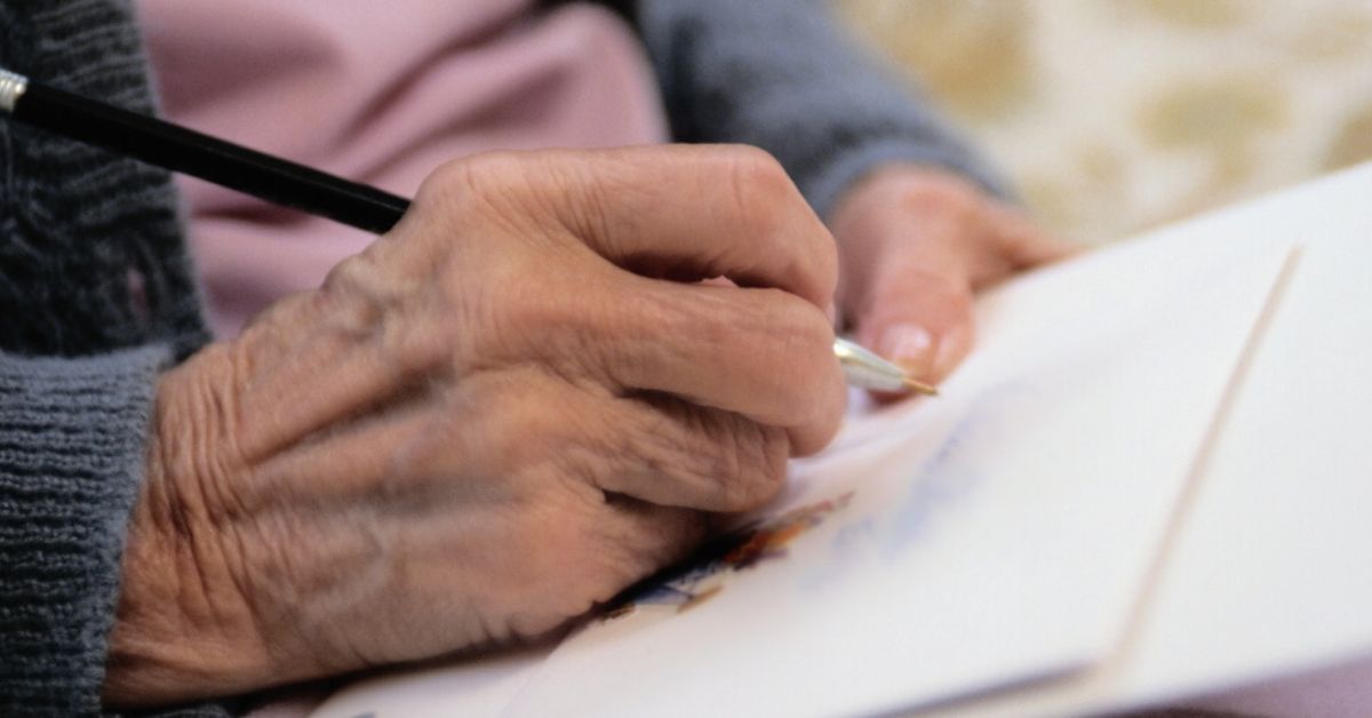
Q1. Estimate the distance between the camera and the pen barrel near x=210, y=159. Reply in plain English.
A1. The camera is separated from the pen barrel near x=210, y=159 by 327mm.

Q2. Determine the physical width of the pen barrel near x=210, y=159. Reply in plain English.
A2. Width-wise, the pen barrel near x=210, y=159 comes in at 8mm.

